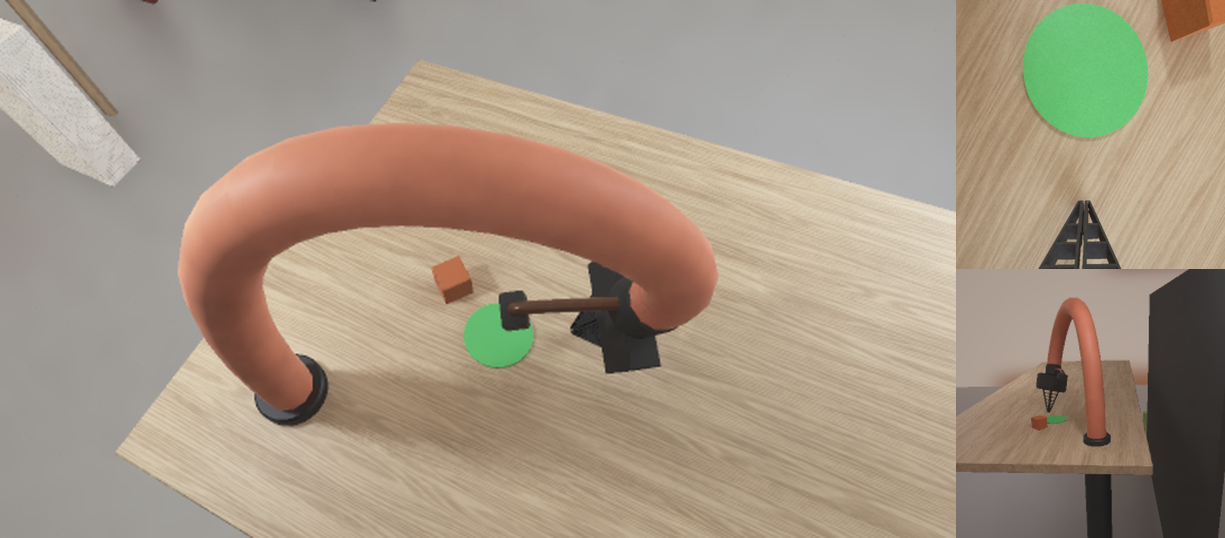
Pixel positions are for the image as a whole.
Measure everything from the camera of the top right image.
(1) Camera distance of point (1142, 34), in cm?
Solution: Approx. 16.0cm
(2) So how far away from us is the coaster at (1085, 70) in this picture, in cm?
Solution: Approx. 14.8cm
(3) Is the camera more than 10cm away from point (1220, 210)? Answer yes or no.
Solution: Yes
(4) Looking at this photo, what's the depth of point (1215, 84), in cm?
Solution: Approx. 18.6cm
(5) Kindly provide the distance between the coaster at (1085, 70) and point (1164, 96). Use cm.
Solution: Approx. 7.1cm
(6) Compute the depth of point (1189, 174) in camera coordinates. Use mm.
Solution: Approx. 193mm
